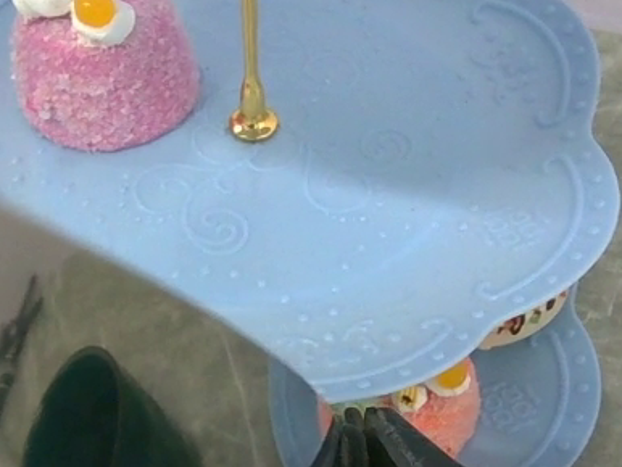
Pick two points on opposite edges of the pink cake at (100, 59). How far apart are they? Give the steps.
True span ≈ 5.1 cm
Endpoints: (13, 75), (189, 44)
Span in pixels = √((189 − 13)² + (75 − 44)²) = 179 px
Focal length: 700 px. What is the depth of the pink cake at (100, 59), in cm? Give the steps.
Depth = focal length × true span / span in pixels = 700 × 5.1 / 179 = 19.9 cm
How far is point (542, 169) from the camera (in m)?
0.188
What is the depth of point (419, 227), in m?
0.187
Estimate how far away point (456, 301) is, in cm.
16.7
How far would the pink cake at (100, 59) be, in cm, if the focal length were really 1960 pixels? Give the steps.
Depth = focal length × true span / span in pixels = 1960 × 5.1 / 179 = 55.8 cm
